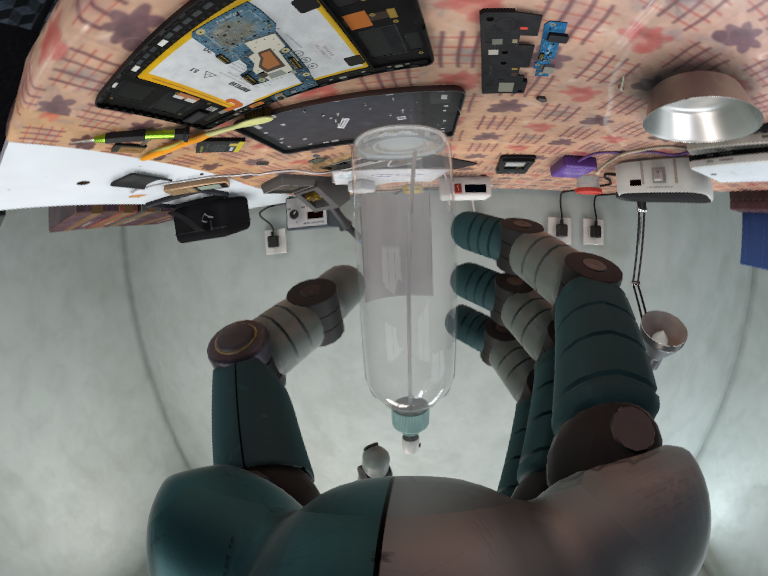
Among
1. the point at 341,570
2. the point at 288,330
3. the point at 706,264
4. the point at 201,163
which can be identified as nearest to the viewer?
the point at 341,570

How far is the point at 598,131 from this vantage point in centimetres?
23.8

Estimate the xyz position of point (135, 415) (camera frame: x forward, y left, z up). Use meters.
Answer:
(1.053, 1.339, -0.687)

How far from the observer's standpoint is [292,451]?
8.6 cm

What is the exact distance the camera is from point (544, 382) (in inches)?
4.08

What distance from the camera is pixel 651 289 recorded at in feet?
2.444

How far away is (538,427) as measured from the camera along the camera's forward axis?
87 millimetres

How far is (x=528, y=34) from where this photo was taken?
10.5 cm

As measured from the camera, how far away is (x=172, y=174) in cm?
32.9

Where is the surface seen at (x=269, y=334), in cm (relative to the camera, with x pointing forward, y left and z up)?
(13.6, 5.7, -2.3)

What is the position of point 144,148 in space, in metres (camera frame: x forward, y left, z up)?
(0.205, 0.249, 0.145)

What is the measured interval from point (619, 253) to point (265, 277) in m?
1.231

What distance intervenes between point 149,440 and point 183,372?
569mm

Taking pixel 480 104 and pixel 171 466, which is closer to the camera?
pixel 480 104

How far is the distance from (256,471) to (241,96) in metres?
0.229

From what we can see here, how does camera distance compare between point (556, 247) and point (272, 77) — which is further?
point (272, 77)

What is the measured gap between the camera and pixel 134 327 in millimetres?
1143

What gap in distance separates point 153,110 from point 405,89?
202 mm

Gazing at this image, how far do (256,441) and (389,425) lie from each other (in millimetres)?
1032

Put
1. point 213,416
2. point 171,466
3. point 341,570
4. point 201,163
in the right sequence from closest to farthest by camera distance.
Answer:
point 341,570 < point 213,416 < point 201,163 < point 171,466

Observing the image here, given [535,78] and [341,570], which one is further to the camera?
[535,78]

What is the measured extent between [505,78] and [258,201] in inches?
29.48

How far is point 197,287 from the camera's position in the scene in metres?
1.028
